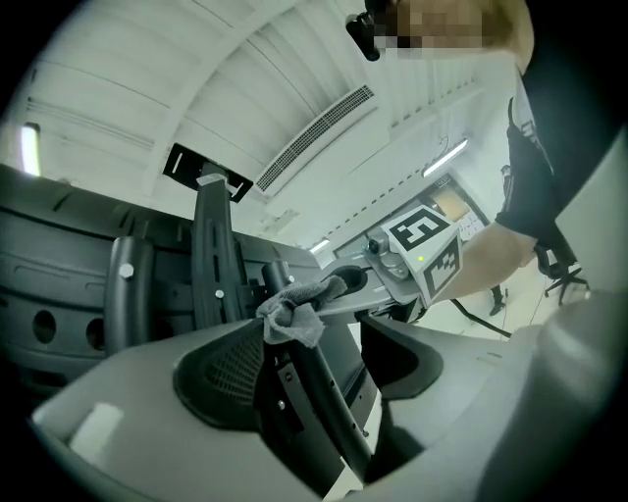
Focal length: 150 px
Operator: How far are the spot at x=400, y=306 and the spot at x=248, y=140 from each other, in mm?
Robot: 1632
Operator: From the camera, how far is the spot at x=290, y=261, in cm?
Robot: 56.4
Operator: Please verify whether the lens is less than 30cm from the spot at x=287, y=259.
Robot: No.
